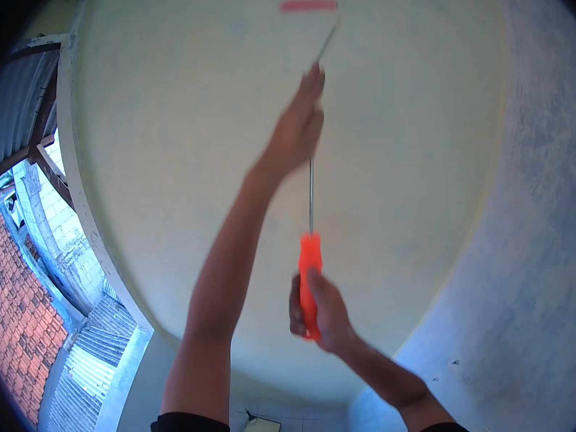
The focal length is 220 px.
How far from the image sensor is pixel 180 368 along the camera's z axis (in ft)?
0.719

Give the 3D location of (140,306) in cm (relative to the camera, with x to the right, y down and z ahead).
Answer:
(-73.4, 42.8, 84.1)

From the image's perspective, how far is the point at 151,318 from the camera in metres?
0.860

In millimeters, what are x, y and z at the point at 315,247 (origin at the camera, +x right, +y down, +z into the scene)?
(38, 43, 299)

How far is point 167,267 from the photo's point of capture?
2.088ft

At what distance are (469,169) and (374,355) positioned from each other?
1.658 ft

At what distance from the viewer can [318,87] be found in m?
0.277

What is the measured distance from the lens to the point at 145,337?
2.760 ft

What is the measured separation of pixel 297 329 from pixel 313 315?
33 mm

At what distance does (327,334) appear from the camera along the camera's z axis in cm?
26.6

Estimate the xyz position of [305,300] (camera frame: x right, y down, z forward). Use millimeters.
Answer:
(24, 118, 293)

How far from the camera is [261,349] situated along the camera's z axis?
0.841m

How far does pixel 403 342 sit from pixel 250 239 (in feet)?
2.835

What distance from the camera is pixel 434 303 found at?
0.586 metres

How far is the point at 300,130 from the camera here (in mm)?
269
